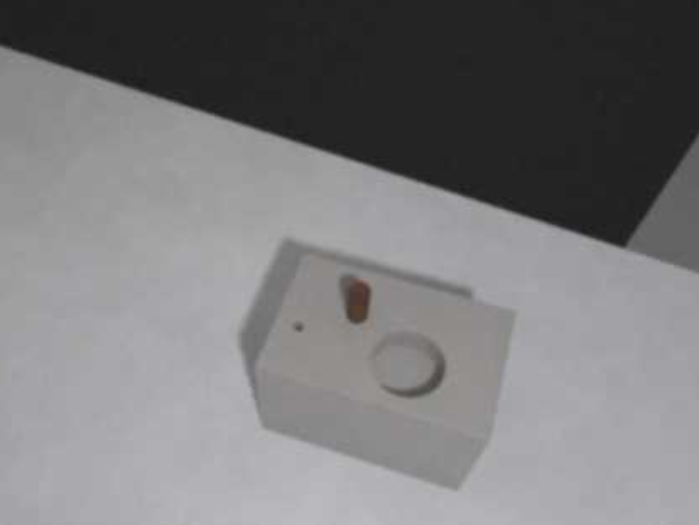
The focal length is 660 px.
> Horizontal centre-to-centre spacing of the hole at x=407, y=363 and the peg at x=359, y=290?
3.5 cm
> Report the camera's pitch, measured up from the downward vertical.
37°
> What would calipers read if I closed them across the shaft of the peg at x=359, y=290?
1.1 cm
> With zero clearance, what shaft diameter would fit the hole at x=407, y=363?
3.5 cm
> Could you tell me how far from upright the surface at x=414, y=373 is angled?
90°
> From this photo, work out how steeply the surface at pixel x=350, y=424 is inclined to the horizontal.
90°
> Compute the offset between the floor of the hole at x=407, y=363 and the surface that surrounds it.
1.4 cm
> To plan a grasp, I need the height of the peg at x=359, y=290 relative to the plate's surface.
2.1 cm
